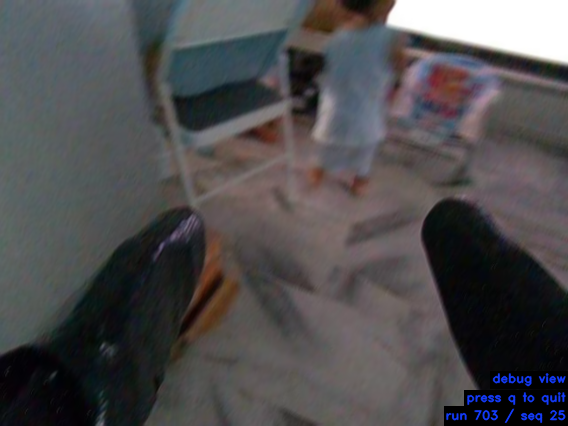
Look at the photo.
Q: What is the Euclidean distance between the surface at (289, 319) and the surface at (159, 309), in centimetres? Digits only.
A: 90.4
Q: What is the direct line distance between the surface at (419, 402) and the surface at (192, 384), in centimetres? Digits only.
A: 52.4
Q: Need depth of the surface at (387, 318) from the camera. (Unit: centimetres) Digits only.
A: 97.3
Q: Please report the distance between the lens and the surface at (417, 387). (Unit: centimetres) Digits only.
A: 85.1
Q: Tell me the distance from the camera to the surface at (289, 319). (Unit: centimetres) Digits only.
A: 93.5
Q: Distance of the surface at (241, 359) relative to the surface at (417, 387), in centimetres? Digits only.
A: 42.4
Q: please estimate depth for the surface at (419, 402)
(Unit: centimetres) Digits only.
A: 82.9
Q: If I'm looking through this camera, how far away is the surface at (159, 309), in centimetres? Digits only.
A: 7.2
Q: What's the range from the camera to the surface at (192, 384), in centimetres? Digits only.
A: 80.7
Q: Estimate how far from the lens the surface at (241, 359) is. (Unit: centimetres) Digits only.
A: 85.2
